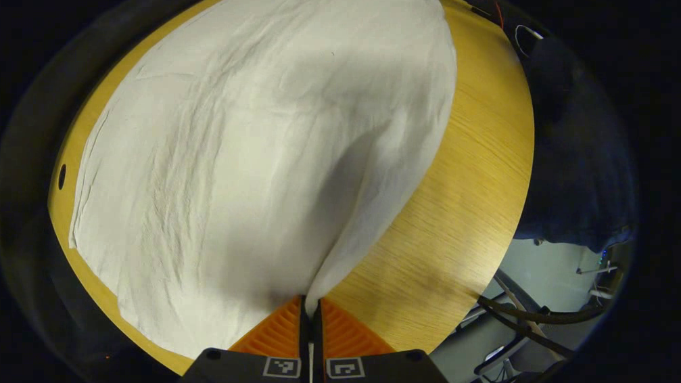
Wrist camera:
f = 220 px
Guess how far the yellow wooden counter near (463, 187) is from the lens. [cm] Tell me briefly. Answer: Roughly 13.9 cm.
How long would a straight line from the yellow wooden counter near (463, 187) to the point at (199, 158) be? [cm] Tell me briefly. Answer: My estimate is 19.2 cm.
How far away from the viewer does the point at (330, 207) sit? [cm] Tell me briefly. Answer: Its depth is about 13.6 cm.
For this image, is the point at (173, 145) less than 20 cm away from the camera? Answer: Yep
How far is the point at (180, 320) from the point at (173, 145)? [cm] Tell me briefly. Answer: Just about 18.6 cm.
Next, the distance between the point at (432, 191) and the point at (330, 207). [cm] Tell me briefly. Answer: Around 7.0 cm.
